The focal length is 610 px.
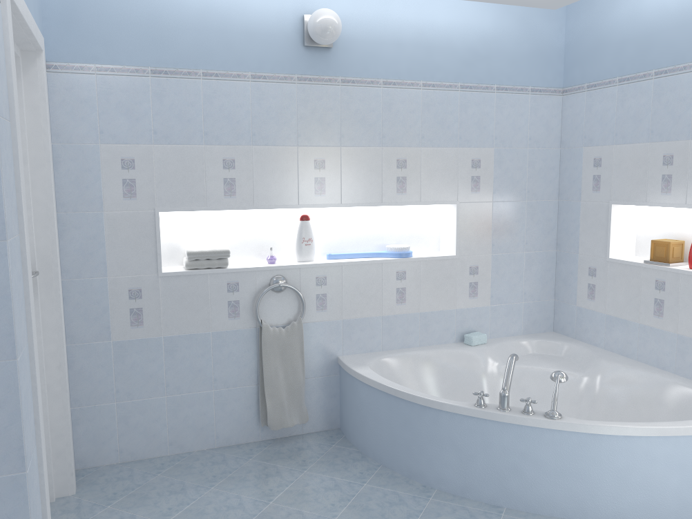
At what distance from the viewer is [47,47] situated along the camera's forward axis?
2.89 meters

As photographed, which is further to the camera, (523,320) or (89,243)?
(523,320)

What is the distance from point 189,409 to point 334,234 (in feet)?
4.27

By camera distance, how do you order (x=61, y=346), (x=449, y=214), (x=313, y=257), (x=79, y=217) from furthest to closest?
(x=449, y=214)
(x=313, y=257)
(x=79, y=217)
(x=61, y=346)

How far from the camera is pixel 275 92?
3.29m

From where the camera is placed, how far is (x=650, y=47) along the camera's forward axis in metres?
3.28

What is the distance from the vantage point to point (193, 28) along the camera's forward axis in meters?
3.11

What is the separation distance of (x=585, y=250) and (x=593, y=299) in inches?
12.2

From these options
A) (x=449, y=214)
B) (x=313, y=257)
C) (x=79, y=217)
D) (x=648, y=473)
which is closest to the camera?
(x=648, y=473)

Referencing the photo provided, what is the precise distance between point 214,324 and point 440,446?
53.2 inches

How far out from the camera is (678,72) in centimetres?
312

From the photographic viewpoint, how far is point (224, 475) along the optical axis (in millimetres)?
3108

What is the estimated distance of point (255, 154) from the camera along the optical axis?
330 centimetres

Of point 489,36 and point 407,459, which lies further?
point 489,36

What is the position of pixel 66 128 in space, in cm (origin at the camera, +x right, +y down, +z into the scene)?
(-135, -64, 296)

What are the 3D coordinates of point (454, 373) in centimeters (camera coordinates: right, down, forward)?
(66, 68, 369)

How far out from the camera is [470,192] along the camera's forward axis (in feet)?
12.4

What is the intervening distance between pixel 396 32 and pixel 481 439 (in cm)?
225

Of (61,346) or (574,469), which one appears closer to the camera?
(574,469)

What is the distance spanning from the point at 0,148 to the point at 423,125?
8.09 ft

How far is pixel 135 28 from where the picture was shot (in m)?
3.02

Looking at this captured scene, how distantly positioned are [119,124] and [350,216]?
1407 millimetres

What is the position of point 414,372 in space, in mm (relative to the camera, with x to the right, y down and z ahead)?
(412, 677, 3669)
